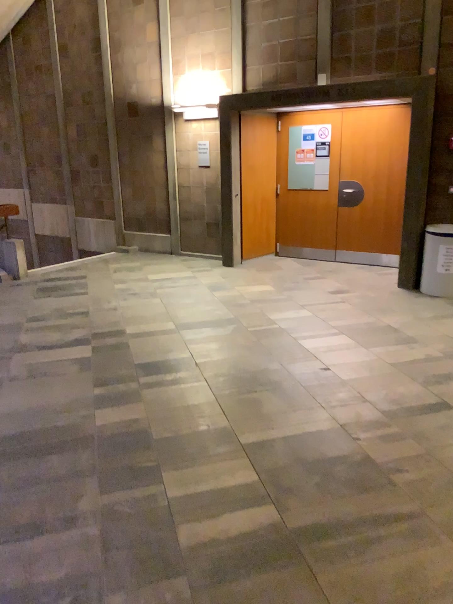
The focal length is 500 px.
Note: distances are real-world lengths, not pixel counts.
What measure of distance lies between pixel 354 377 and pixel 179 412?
1261mm

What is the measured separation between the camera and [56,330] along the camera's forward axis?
14.8 ft

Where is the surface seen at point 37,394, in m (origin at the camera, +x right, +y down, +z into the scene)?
(-1.25, 0.65, 3.32)

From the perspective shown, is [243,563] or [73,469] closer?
[243,563]

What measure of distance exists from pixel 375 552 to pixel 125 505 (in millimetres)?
1072

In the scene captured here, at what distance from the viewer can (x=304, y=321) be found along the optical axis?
4.66 meters

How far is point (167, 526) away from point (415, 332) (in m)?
2.99

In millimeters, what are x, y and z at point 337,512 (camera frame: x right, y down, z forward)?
(486, 941, 2178)

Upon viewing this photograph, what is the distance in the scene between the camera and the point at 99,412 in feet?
9.98

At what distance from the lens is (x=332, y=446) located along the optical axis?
8.75ft

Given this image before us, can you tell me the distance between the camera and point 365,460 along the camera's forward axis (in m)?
2.54

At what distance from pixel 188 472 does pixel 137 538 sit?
1.55 ft

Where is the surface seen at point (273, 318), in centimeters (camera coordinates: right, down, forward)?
(45, 22, 472)

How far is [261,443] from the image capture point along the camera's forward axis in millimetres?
2695

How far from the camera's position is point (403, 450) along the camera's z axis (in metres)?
2.60

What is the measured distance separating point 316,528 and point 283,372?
1.54m

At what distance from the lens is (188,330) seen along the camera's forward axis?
14.4ft

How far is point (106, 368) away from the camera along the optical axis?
368 centimetres

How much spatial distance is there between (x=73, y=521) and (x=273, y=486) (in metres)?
0.91
